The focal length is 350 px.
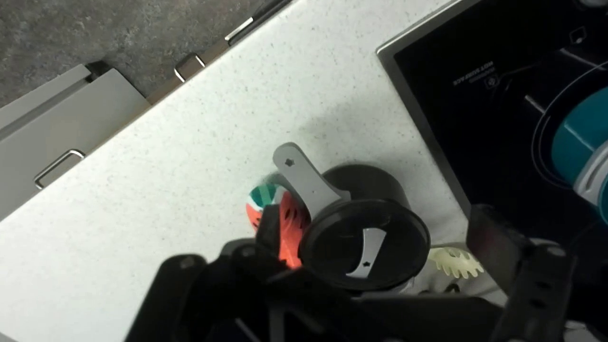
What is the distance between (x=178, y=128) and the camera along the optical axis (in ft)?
1.119

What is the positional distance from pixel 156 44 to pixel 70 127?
0.409 m

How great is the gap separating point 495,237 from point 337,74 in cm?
21.0

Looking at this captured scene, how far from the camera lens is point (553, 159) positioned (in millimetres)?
340

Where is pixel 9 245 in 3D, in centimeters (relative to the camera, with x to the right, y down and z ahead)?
(-37.5, 9.4, 44.2)

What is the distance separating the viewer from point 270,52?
29.7cm

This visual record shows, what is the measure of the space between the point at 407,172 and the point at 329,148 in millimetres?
86

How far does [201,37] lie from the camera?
46.73 inches

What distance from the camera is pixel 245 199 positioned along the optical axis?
0.388 metres

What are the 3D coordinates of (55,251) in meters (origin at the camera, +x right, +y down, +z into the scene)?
(-0.317, 0.101, 0.443)

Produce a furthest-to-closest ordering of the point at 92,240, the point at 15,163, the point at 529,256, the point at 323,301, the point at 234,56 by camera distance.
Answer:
1. the point at 15,163
2. the point at 92,240
3. the point at 234,56
4. the point at 529,256
5. the point at 323,301

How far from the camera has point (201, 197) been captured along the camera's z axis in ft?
1.272

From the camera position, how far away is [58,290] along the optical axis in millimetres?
488

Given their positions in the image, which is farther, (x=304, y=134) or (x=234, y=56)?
(x=304, y=134)

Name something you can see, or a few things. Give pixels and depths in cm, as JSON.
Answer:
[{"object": "cooktop", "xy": [441, 90], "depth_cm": 31.0}, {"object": "dark round lid", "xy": [327, 244], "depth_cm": 30.0}, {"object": "pale toothed utensil", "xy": [455, 262], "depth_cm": 41.4}]

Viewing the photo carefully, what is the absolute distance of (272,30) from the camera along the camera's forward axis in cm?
28.8

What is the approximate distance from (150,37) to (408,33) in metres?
1.163

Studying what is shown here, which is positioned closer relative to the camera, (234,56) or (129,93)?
(234,56)
